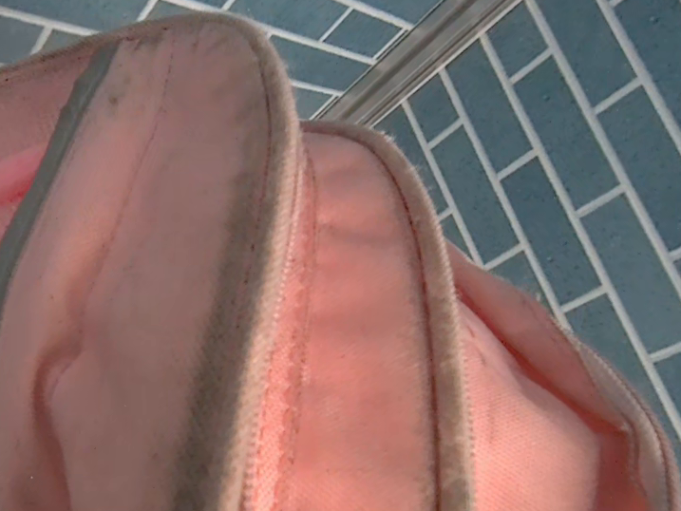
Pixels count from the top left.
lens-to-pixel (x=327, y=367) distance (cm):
12
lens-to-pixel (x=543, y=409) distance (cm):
18
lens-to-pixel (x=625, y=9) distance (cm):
63
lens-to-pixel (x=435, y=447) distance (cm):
11
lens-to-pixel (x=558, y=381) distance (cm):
20
